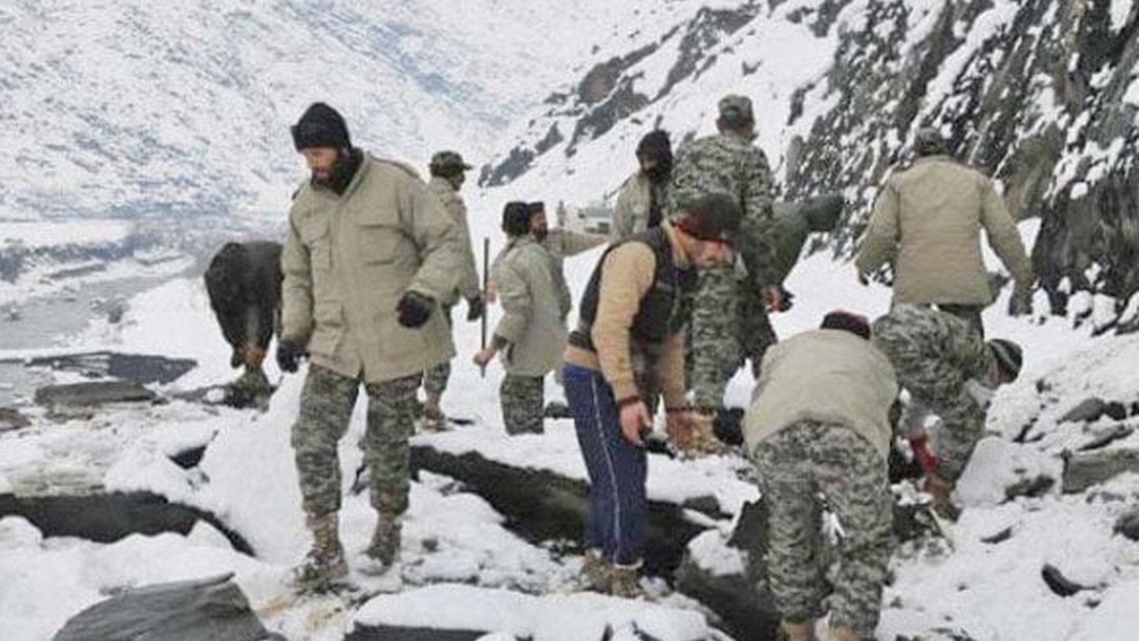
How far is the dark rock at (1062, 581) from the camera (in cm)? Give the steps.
Endpoints: (1042, 565), (1081, 591)
Actual size ≈ 21.6 cm
Size in the image = √((1081 - 1042)² + (591 - 565)²) = 47 px
Focal length ≈ 1310 px
Depth = focal length · actual size / size in the image = 1310 · 21.6 / 47 = 602.0 cm
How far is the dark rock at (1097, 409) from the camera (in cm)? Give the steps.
Endpoints: (1063, 414), (1127, 414)
Actual size ≈ 37.6 cm
Size in the image = 1127 - 1063 = 64 px
Depth = focal length · actual size / size in the image = 1310 · 37.6 / 64 = 769.6 cm
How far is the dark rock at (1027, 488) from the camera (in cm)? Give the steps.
Endpoints: (1005, 491), (1055, 483)
Actual size ≈ 27.0 cm
Size in the image = √((1055 - 1005)² + (491 - 483)²) = 51 px
Depth = focal length · actual size / size in the image = 1310 · 27.0 / 51 = 693.5 cm
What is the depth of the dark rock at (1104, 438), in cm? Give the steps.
Endpoints: (1077, 449), (1138, 441)
Actual size ≈ 34.8 cm
Size in the image = √((1138 - 1077)² + (449 - 441)²) = 62 px
Depth = focal length · actual size / size in the image = 1310 · 34.8 / 62 = 735.3 cm
